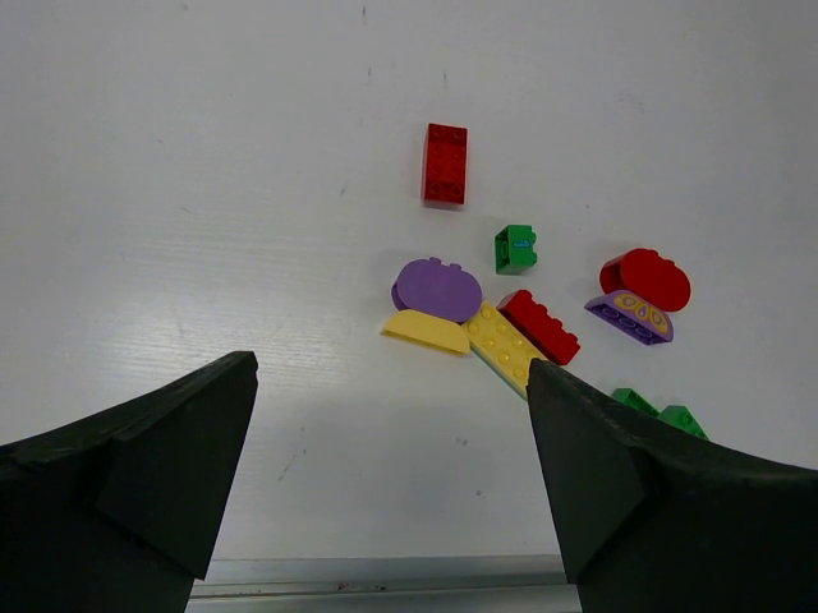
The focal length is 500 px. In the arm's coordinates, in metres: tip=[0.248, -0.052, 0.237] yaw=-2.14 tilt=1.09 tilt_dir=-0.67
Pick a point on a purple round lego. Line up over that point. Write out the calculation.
Purple round lego: at (439, 290)
Spot straight below the gripper: (344, 392)
Error right in the image ≈ 0.063 m
Error up in the image ≈ 0.071 m
Image right, in the arm's axes = (cos(yaw), sin(yaw)) = (cos(-2.14), sin(-2.14)) = (-0.539, -0.842)
Image up, in the arm's axes = (-sin(yaw), cos(yaw)) = (0.842, -0.539)
Move = error right × image right + error up × image up = 0.063 × (-0.539, -0.842) + 0.071 × (0.842, -0.539) = (0.026, -0.091) m
Target = tip + move = (0.248, -0.052) + (0.026, -0.091) = (0.274, -0.143) m
Distance to move = √(0.026² + (-0.091)²) = 0.095 m
Already lined up (within 0.02 m)? 0.095 ≥ 0.02, so no
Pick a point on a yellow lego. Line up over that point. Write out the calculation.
Yellow lego: at (495, 339)
Spot straight below the gripper: (344, 392)
Error right in the image ≈ 0.109 m
Error up in the image ≈ 0.039 m
Image right, in the arm's axes = (cos(yaw), sin(yaw)) = (cos(-2.14), sin(-2.14)) = (-0.539, -0.842)
Image up, in the arm's axes = (-sin(yaw), cos(yaw)) = (0.842, -0.539)
Move = error right × image right + error up × image up = 0.109 × (-0.539, -0.842) + 0.039 × (0.842, -0.539) = (-0.026, -0.113) m
Target = tip + move = (0.248, -0.052) + (-0.026, -0.113) = (0.222, -0.165) m
Distance to move = √((-0.026)² + (-0.113)²) = 0.116 m
Already lined up (within 0.02 m)? 0.116 ≥ 0.02, so no
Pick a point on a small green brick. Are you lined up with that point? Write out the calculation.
Small green brick: at (515, 256)
Spot straight below the gripper: (344, 392)
Error right in the image ≈ 0.122 m
Error up in the image ≈ 0.101 m
Image right, in the arm's axes = (cos(yaw), sin(yaw)) = (cos(-2.14), sin(-2.14)) = (-0.539, -0.842)
Image up, in the arm's axes = (-sin(yaw), cos(yaw)) = (0.842, -0.539)
Move = error right × image right + error up × image up = 0.122 × (-0.539, -0.842) + 0.101 × (0.842, -0.539) = (0.019, -0.157) m
Target = tip + move = (0.248, -0.052) + (0.019, -0.157) = (0.267, -0.209) m
Distance to move = √(0.019² + (-0.157)²) = 0.158 m
Lined up (within 0.02 m)? 0.158 ≥ 0.02, so no
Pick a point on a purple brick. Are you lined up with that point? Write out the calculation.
Purple brick: at (620, 307)
Spot straight below the gripper: (344, 392)
Error right in the image ≈ 0.205 m
Error up in the image ≈ 0.065 m
Image right, in the arm's axes = (cos(yaw), sin(yaw)) = (cos(-2.14), sin(-2.14)) = (-0.539, -0.842)
Image up, in the arm's axes = (-sin(yaw), cos(yaw)) = (0.842, -0.539)
Move = error right × image right + error up × image up = 0.205 × (-0.539, -0.842) + 0.065 × (0.842, -0.539) = (-0.056, -0.208) m
Target = tip + move = (0.248, -0.052) + (-0.056, -0.208) = (0.192, -0.260) m
Distance to move = √((-0.056)² + (-0.208)²) = 0.215 m
Lined up (within 0.02 m)? 0.215 ≥ 0.02, so no
